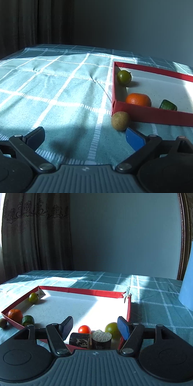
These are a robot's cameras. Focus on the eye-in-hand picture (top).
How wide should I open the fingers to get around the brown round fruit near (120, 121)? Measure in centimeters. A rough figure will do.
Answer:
Roughly 3 centimeters
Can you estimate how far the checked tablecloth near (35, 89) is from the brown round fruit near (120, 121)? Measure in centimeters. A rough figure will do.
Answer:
Roughly 19 centimeters
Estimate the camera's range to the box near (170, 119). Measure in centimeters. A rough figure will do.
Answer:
Roughly 19 centimeters
